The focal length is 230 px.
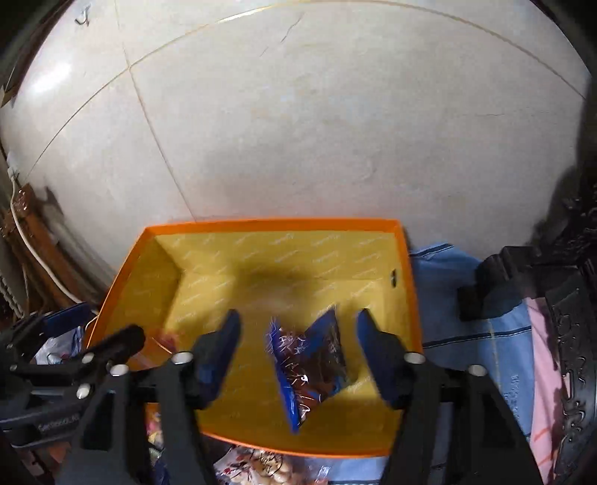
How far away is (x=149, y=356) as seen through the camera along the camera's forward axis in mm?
253

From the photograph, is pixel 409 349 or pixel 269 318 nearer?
pixel 409 349

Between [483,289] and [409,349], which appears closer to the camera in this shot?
[409,349]

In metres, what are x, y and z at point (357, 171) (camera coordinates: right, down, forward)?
(0.058, -0.084, 0.217)

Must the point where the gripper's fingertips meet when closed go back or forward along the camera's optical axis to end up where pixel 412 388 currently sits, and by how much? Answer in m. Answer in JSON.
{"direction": "back", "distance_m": 0.067}

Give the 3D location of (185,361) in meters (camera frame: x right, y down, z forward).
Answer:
(-0.043, 0.041, 0.073)

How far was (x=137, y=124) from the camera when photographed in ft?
0.61

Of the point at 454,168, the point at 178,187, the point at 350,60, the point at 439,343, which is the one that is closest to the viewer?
the point at 350,60

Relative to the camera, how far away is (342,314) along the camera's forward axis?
0.936ft

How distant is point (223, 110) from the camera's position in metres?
0.18

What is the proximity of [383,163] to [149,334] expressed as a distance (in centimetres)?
37.1

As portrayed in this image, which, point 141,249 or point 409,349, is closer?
point 409,349

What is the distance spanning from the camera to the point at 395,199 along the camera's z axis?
0.768 ft

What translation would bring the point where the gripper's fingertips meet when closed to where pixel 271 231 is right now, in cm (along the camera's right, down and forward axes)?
(-3.4, -6.2, 13.0)

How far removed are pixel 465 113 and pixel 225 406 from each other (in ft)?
1.33

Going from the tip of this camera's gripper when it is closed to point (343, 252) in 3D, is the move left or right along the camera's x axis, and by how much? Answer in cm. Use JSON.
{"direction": "right", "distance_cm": 5.1}

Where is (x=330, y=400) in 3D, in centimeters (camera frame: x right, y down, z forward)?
(3.4, 16.4, 21.8)

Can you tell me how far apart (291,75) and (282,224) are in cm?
15.4

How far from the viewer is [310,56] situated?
0.14 metres

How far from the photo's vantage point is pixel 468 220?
233 millimetres

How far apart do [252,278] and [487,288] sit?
31.4 centimetres

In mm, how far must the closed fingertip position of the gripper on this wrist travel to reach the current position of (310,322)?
164

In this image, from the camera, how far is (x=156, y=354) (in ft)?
0.88

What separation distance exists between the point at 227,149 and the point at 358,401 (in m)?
0.31

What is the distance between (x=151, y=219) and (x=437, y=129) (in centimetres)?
40.2

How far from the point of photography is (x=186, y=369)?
0.07 meters

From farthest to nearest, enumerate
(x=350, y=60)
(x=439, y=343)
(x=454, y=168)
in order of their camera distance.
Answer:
1. (x=439, y=343)
2. (x=454, y=168)
3. (x=350, y=60)
